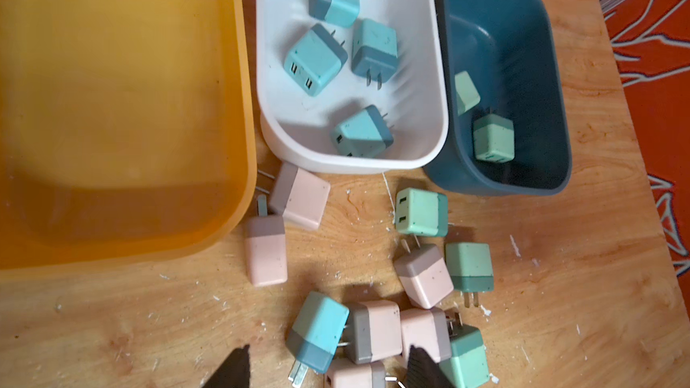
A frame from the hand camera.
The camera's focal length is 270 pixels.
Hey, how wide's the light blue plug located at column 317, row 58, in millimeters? 50 mm.
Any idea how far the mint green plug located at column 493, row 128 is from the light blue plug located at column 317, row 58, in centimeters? 21.4 cm.
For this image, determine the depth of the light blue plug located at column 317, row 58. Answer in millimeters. 238 mm.
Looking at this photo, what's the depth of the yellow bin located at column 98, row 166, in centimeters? 19.2 cm.
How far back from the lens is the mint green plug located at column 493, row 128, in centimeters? 30.7 cm.
